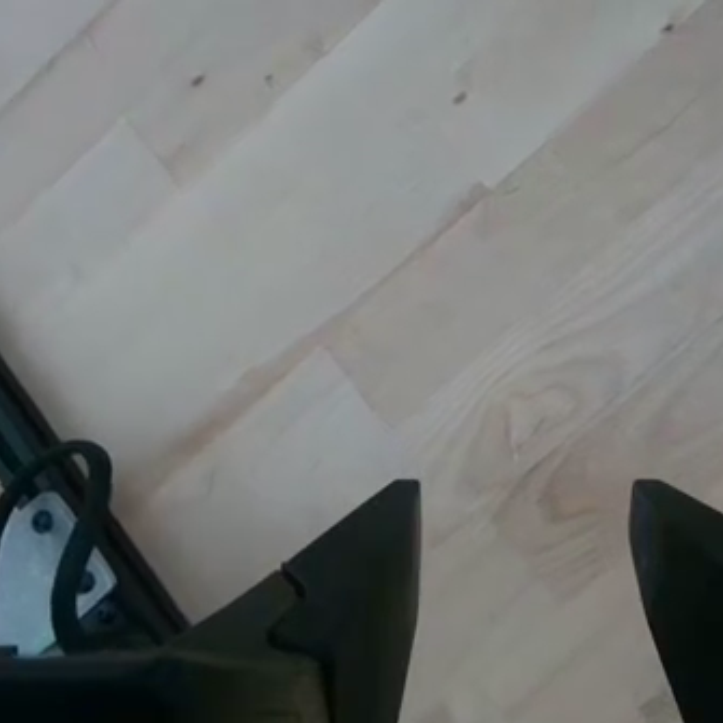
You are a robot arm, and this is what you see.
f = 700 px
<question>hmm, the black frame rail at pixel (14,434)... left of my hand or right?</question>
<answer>From what I can see, left.</answer>
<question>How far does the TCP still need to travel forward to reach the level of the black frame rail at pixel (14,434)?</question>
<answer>Roughly 16.7 centimetres ahead of the tips.</answer>
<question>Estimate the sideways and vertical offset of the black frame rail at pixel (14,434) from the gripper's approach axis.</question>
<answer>You'd move 19.8 centimetres to the left and 5.8 centimetres down.</answer>
